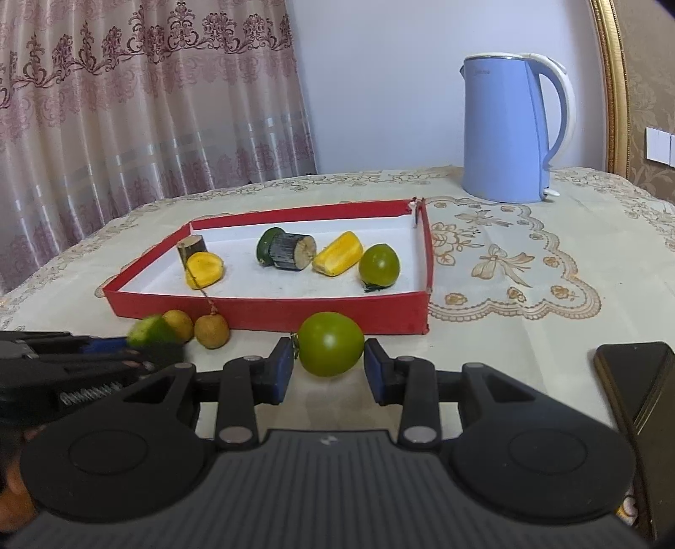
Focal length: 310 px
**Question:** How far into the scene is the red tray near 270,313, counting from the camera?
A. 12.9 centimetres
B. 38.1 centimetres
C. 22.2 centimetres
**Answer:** C

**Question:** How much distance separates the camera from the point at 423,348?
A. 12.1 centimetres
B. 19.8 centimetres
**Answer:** B

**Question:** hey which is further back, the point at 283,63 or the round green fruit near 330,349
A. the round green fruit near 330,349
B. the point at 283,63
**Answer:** B

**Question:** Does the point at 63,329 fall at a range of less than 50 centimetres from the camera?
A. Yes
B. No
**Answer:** A

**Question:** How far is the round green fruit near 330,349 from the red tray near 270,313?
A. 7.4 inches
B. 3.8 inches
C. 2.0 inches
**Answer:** B

